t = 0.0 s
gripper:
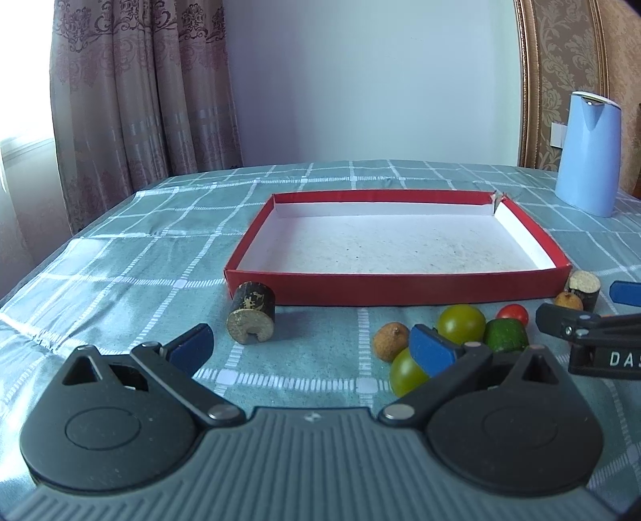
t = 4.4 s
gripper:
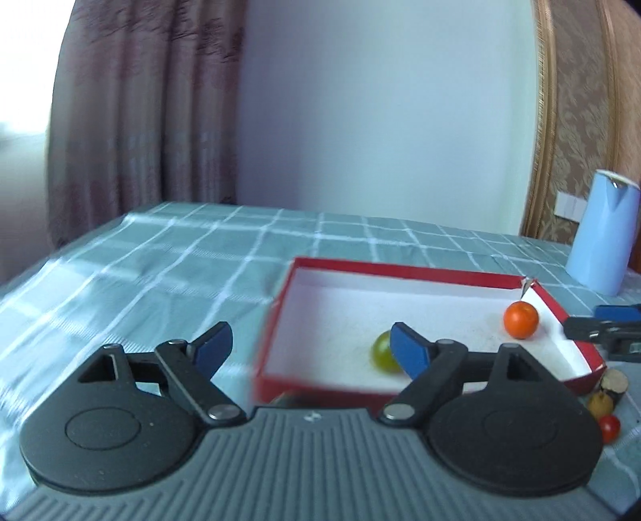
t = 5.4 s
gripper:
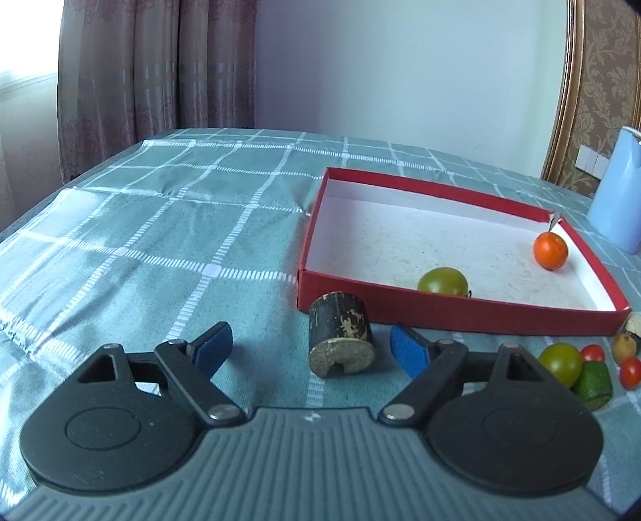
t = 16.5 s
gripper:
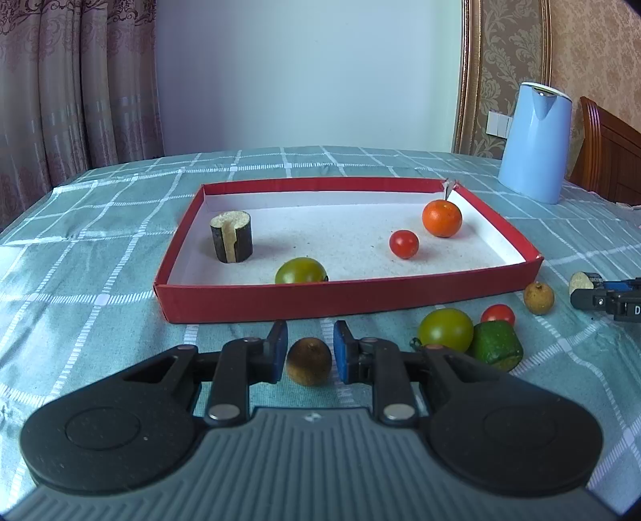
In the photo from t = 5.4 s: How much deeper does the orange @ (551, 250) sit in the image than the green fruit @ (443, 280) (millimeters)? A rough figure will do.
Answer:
About 59 mm.
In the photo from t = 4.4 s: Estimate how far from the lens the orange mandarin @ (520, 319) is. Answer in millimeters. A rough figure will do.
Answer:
About 249 mm.
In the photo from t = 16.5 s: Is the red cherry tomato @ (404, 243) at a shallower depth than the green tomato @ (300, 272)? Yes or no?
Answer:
No.
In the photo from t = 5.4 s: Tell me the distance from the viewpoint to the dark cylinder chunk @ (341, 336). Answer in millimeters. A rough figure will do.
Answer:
About 136 mm.
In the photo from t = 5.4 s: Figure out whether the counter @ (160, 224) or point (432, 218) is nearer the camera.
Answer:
The counter @ (160, 224).
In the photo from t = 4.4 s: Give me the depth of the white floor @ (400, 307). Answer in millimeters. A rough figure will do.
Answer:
About 309 mm.
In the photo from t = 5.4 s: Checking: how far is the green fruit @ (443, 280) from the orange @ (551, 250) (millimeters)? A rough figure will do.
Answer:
About 175 mm.
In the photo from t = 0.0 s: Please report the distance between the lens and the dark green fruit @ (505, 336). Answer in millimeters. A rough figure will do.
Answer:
About 158 mm.
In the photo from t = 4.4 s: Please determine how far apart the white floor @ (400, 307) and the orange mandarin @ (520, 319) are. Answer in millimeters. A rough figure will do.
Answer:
About 135 mm.
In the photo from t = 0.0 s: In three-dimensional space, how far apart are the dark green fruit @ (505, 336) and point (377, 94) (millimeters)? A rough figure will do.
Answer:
About 1111 mm.
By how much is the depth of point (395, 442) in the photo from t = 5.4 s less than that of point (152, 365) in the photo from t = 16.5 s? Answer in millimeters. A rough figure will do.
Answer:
28 mm.
